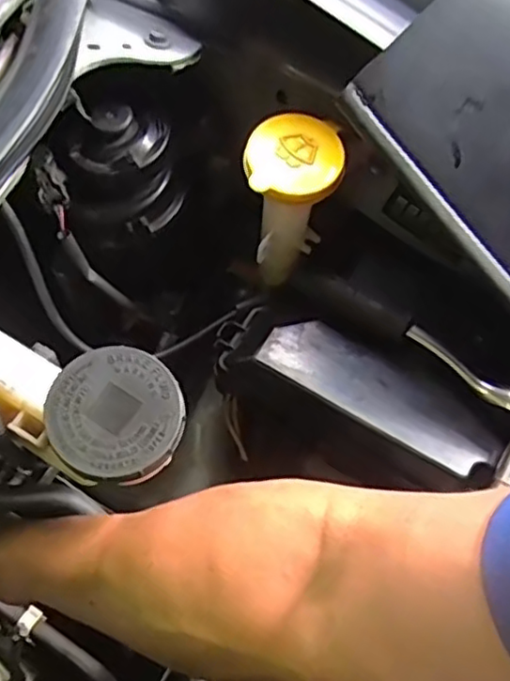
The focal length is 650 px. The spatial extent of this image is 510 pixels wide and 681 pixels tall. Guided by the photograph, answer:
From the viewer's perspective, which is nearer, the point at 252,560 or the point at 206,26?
the point at 252,560

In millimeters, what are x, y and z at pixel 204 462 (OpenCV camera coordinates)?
(-45, 109, 567)

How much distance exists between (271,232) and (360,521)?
0.240m

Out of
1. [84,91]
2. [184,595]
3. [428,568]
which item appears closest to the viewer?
[428,568]

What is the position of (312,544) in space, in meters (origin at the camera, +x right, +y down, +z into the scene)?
(0.027, 0.096, 0.296)

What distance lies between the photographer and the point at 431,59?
350mm

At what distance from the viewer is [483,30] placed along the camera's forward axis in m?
0.342

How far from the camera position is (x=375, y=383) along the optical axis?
0.439 meters

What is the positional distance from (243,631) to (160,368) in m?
0.135

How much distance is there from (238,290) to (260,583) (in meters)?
0.335

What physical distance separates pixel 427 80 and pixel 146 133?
176 millimetres

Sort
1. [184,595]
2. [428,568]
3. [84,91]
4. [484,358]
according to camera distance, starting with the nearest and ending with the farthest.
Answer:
[428,568], [184,595], [84,91], [484,358]

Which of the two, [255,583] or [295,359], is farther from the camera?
[295,359]

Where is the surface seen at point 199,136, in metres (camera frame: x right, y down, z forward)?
(-0.038, -0.138, 0.459)

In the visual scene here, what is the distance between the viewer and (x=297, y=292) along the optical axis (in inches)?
18.02

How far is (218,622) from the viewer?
0.308m

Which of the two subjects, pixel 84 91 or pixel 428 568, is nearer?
pixel 428 568

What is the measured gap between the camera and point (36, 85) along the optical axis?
0.993ft

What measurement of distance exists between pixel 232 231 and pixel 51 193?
0.203 meters

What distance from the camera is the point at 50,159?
0.418 m

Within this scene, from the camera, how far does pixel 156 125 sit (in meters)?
0.429

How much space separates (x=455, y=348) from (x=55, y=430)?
0.289 m

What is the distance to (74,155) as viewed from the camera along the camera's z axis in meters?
0.423
